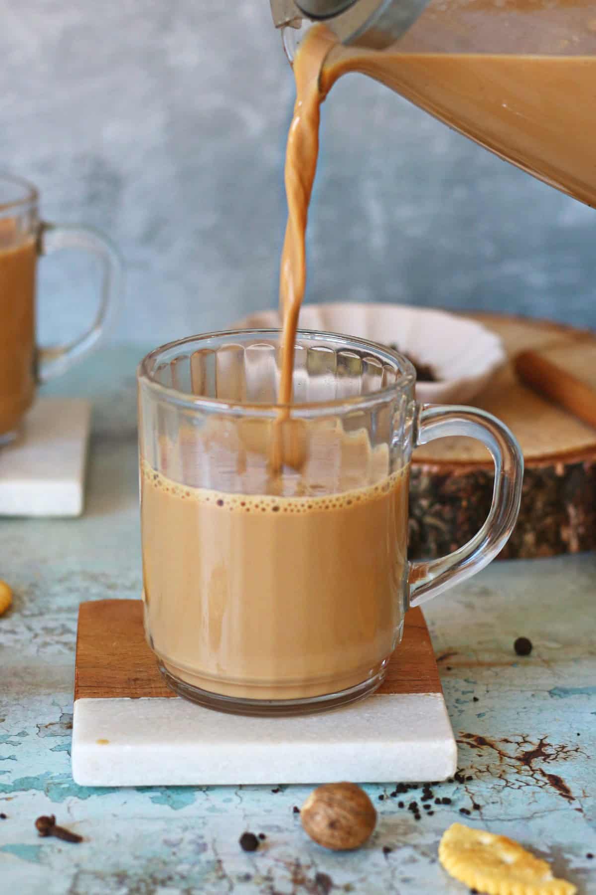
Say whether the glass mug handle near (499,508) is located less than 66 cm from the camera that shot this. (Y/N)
Y.

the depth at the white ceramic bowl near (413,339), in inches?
About 27.4 in.

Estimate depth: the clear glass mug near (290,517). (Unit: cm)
About 42.9 cm.

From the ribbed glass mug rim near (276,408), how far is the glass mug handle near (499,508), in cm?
About 8.4 cm.

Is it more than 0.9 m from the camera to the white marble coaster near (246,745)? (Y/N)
N.

